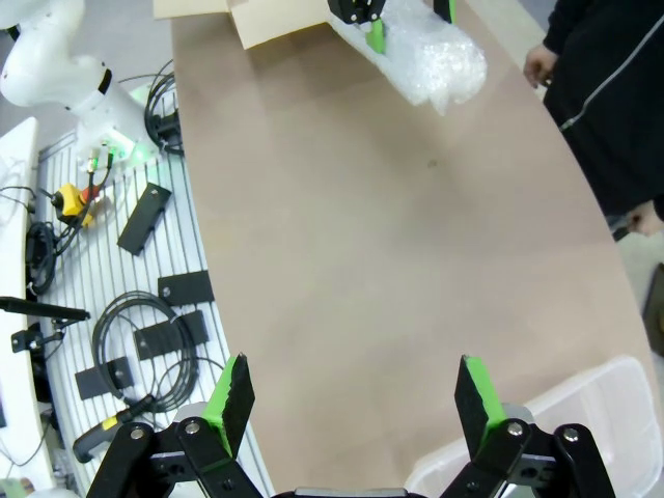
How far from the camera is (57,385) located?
63.9 cm

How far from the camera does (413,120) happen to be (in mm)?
544

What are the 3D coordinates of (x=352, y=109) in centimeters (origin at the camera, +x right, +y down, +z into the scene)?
(3.2, -23.2, 56.0)

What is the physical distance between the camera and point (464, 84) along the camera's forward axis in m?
0.282

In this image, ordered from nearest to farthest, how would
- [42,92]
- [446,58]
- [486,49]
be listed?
1. [446,58]
2. [42,92]
3. [486,49]

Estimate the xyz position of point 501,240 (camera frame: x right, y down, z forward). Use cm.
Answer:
(23.6, -2.3, 48.7)

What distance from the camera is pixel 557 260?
471 mm

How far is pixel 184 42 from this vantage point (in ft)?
2.120

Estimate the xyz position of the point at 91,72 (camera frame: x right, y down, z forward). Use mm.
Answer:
(-450, -347, 540)

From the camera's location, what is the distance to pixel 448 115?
541 mm

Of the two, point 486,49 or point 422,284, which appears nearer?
point 422,284

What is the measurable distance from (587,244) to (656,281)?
138.5 centimetres

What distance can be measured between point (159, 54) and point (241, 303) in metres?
1.939

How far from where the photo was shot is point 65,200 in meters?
0.664

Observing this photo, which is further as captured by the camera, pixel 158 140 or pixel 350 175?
pixel 158 140

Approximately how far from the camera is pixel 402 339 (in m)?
0.470

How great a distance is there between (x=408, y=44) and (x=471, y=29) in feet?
1.475

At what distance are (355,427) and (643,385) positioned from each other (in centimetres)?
37.6

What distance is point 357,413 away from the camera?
45.4 cm

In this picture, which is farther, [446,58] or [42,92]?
[42,92]

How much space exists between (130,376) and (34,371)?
0.273 m

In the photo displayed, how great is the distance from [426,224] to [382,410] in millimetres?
255

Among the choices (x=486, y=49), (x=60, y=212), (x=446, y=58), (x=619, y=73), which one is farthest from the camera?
(x=60, y=212)
